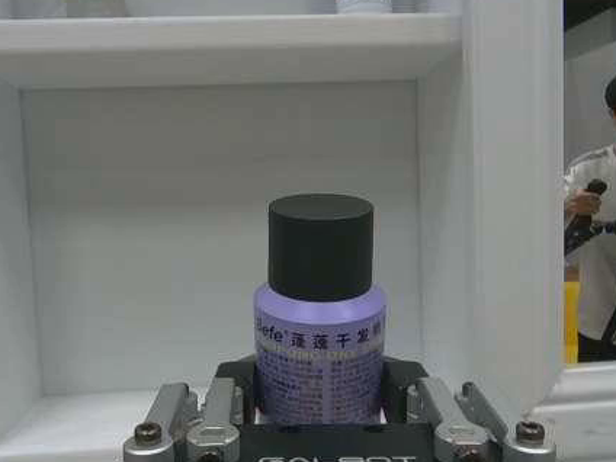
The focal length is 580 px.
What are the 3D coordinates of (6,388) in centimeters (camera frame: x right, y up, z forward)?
(-17.5, -9.1, 32.2)

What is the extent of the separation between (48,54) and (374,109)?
20.9 cm

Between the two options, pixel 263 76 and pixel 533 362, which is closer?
pixel 533 362

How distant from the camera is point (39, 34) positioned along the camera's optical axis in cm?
28.3

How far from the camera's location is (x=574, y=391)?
30.3cm

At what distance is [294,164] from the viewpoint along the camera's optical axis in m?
0.39

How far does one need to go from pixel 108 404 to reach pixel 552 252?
0.28 metres

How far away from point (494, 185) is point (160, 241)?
0.721 feet

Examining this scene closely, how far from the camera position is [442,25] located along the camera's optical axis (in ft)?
1.00

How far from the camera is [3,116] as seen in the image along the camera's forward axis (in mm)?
337

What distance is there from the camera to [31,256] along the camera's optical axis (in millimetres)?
370

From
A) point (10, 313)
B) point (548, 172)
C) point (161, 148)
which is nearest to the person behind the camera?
point (548, 172)

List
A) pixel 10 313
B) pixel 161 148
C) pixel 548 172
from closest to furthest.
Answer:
pixel 548 172
pixel 10 313
pixel 161 148

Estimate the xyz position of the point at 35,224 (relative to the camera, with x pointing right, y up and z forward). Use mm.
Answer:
(-182, 4, 375)

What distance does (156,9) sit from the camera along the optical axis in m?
0.37

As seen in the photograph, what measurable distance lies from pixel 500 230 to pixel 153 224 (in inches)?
8.81

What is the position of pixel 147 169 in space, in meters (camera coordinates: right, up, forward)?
(-0.109, 0.042, 0.384)

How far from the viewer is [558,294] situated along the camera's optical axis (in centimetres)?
30.5

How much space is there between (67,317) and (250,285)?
127 mm

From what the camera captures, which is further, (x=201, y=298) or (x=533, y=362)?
(x=201, y=298)

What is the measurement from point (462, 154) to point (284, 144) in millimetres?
130

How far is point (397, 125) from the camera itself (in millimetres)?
400

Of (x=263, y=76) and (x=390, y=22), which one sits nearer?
(x=390, y=22)
